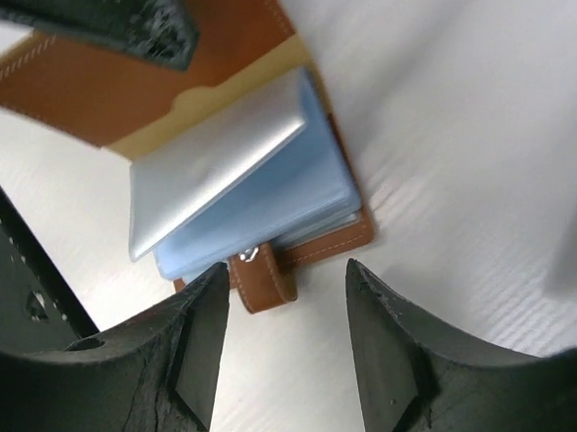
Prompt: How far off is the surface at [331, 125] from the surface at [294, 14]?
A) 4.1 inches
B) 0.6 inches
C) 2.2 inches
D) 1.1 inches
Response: C

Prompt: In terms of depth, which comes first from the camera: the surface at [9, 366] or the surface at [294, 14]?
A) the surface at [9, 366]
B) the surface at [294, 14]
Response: A

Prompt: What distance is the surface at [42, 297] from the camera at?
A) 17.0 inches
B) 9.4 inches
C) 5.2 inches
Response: B

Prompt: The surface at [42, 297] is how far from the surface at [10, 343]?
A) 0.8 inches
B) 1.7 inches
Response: B

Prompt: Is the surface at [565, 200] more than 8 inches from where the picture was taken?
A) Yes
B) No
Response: B

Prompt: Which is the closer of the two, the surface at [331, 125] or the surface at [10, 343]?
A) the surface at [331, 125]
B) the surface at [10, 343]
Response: A

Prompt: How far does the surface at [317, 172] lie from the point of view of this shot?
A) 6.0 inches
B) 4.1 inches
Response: A

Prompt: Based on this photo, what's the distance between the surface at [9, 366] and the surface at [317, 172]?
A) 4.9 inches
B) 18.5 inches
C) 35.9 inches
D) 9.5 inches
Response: A

